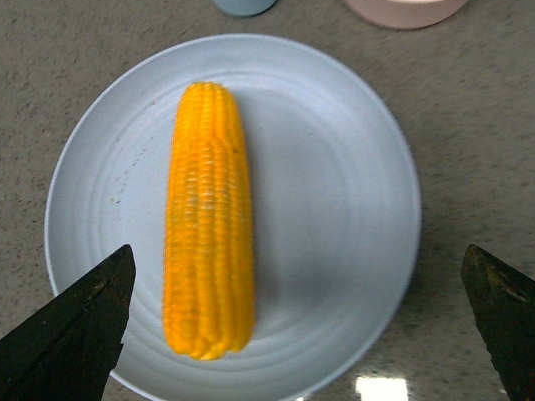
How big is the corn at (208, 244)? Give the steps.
Real size ≈ 15.3 cm
Opposite edges: (208, 82), (208, 359)
Size in the image = 359 - 82 = 277 px
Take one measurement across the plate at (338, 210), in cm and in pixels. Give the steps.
Real size ≈ 22.0 cm
Opposite edges: (46, 217), (419, 217)
Size in the image = 419 - 46 = 373 px
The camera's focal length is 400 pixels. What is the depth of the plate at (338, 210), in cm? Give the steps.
Distance = focal length · real size / size in the image = 400 · 22.0 / 373 = 23.6 cm
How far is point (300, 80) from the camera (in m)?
0.263
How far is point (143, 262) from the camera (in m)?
0.250
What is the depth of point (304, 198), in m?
0.250
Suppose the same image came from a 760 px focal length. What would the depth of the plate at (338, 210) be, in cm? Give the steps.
Distance = focal length · real size / size in the image = 760 · 22.0 / 373 = 44.8 cm
